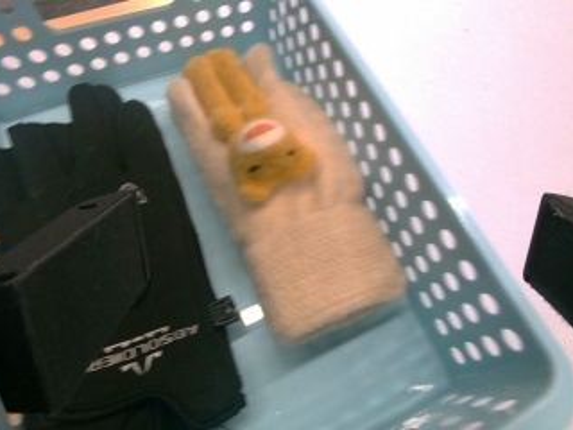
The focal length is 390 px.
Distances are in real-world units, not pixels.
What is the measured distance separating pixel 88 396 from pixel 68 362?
0.118m

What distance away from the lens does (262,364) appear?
0.198m

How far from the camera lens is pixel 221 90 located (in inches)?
9.46

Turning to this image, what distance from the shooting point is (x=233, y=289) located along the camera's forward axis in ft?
0.705

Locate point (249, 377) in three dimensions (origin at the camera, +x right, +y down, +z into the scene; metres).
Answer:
(-0.018, 0.081, 0.195)

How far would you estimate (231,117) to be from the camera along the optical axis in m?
0.217

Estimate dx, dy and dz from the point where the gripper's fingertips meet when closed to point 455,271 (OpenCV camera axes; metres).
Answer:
(0.057, 0.023, 0.054)

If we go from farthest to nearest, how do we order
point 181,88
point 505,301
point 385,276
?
point 181,88, point 385,276, point 505,301

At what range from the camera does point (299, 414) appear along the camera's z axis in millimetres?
188

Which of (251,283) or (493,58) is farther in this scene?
(493,58)

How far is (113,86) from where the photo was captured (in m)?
0.276

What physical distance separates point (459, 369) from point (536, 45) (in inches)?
11.30

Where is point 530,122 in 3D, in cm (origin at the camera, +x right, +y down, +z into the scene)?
(18.4, -6.9, 27.9)

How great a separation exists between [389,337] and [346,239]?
0.063 metres

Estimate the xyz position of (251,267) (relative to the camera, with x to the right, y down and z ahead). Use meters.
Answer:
(-0.016, 0.025, 0.189)

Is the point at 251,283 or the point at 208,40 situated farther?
the point at 208,40

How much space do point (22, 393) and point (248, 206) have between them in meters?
0.138

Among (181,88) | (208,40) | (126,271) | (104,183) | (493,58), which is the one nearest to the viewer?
(126,271)

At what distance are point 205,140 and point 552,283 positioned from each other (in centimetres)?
18.7

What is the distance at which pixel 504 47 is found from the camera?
31.5 centimetres

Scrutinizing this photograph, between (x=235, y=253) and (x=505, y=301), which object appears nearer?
(x=505, y=301)

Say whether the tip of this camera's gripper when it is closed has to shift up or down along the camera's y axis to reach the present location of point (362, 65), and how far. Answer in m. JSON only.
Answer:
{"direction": "up", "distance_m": 0.076}

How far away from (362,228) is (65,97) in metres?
0.220

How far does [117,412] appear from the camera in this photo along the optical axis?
0.551ft

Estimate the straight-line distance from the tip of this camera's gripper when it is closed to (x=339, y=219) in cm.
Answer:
7.9

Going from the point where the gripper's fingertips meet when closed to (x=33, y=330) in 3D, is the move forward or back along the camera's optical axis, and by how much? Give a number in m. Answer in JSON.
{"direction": "back", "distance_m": 0.049}

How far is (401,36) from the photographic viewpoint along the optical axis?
1.034 feet
